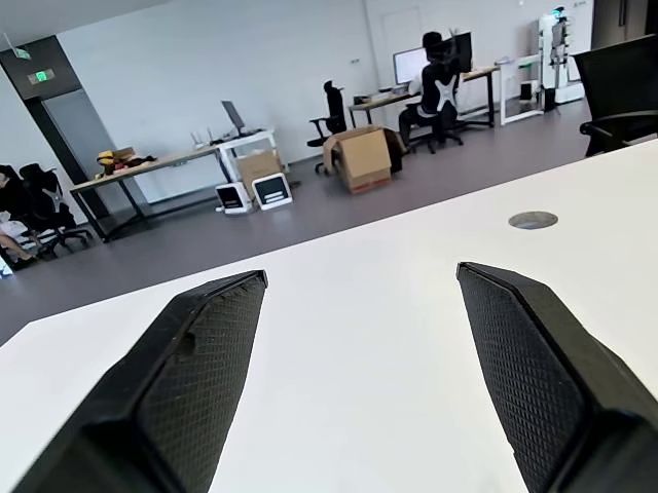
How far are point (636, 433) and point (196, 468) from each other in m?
0.075

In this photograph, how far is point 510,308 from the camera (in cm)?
6.9

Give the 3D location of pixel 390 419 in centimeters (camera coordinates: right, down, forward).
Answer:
(3.7, 11.4, 22.8)

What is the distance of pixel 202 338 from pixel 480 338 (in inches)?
2.82

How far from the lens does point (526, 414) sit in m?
0.064

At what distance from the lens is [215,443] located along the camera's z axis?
0.227ft

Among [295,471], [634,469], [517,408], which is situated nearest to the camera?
[634,469]

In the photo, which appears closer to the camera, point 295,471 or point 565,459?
point 565,459

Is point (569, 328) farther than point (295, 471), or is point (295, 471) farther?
point (295, 471)

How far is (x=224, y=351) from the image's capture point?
75 mm

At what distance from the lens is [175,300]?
7.2 centimetres

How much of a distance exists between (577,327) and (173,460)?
8.0 cm

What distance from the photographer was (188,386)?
6.1 cm

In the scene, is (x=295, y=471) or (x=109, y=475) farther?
(x=295, y=471)

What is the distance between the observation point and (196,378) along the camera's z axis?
0.209 ft

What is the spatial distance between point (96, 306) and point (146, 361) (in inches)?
24.89

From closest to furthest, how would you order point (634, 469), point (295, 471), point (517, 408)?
point (634, 469) → point (517, 408) → point (295, 471)

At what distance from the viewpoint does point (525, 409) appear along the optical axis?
6.4 centimetres

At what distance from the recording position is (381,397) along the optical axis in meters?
0.246

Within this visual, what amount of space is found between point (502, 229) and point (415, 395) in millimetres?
303

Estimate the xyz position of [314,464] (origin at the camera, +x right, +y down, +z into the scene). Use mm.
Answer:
(-17, 136, 212)

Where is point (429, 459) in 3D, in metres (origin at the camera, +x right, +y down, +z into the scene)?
(0.057, 0.125, 0.199)

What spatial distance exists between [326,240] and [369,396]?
33.5 cm
